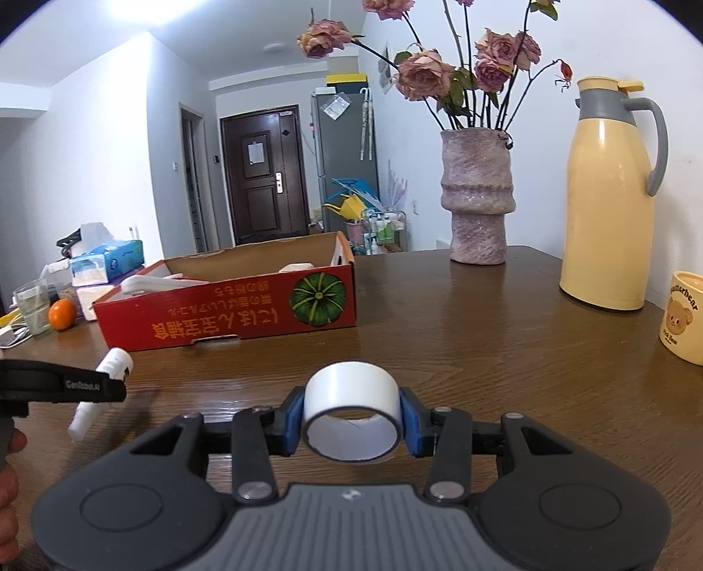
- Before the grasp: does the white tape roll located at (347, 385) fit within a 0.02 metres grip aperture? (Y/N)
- N
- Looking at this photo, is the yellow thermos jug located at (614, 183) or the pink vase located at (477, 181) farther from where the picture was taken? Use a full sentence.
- When the yellow thermos jug located at (614, 183) and the pink vase located at (477, 181) are compared by camera distance, the farther is the pink vase.
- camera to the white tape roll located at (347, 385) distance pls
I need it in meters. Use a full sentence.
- The z-distance from the camera to the white tape roll located at (347, 385) is 0.116 metres.
